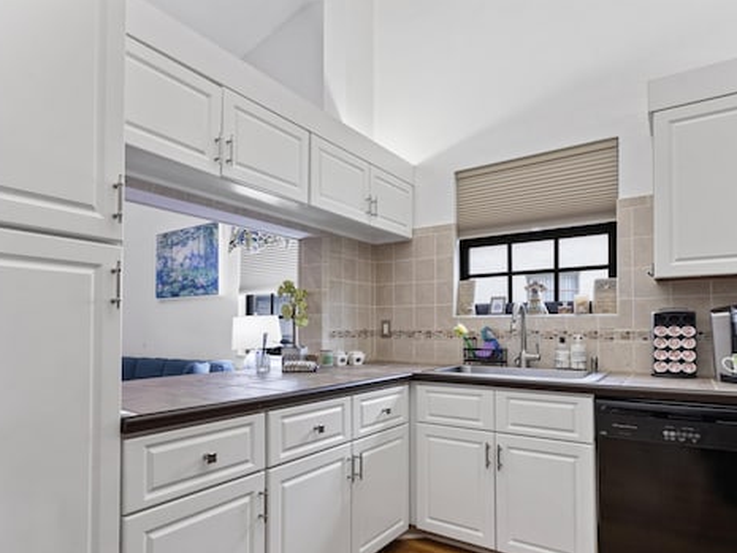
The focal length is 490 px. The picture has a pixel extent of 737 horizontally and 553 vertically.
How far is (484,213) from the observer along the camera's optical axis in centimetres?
315

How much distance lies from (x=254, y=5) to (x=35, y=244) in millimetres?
3325

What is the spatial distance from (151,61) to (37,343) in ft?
3.43

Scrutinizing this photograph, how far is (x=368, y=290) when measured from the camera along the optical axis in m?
3.41

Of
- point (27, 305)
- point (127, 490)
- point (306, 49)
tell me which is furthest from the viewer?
point (306, 49)

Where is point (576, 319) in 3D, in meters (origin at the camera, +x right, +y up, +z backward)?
(1.16, -0.24, -2.79)

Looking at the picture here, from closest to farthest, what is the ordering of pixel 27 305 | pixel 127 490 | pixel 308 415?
pixel 27 305
pixel 127 490
pixel 308 415

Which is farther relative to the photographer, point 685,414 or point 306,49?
point 306,49

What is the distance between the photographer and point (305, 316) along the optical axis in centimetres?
302

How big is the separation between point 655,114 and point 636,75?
55 cm

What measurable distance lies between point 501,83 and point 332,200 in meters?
1.44

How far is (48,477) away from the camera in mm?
1064

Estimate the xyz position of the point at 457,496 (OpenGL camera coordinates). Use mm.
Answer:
(426, -1063, -2349)

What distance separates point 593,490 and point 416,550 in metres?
0.90

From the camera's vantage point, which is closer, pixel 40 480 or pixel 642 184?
pixel 40 480

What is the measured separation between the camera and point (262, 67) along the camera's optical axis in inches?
159

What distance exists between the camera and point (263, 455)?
1.65 meters

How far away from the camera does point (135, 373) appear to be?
451cm

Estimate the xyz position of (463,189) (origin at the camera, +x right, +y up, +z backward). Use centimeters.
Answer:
(61, 56, -323)

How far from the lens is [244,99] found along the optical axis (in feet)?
6.61

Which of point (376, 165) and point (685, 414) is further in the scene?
point (376, 165)

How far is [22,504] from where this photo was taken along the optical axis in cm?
102

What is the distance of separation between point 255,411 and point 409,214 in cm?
198
